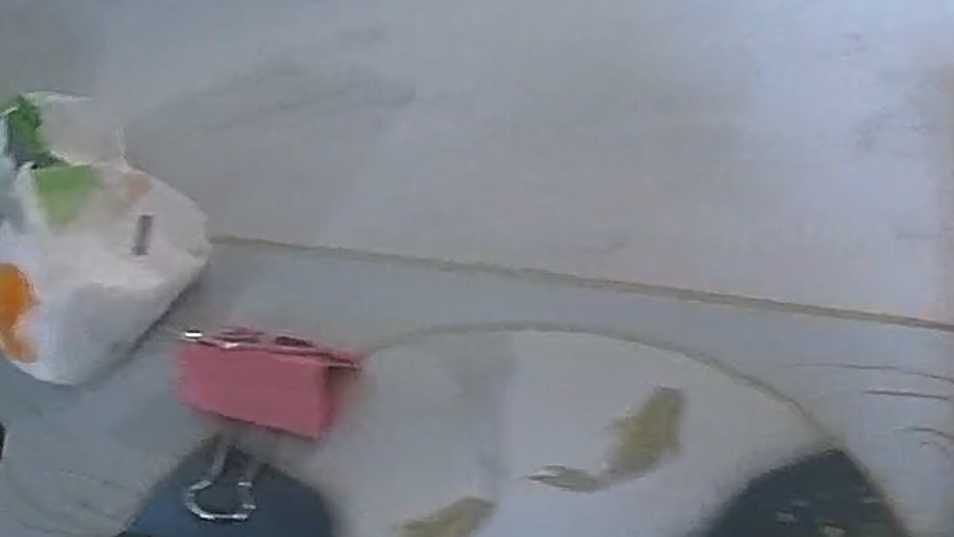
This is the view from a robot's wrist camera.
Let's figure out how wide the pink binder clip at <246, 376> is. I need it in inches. The width of the pink binder clip at <246, 376> is 1.1 inches.
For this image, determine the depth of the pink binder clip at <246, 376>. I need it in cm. Along the camera's viewing axis, the pink binder clip at <246, 376> is 33.0 centimetres out.
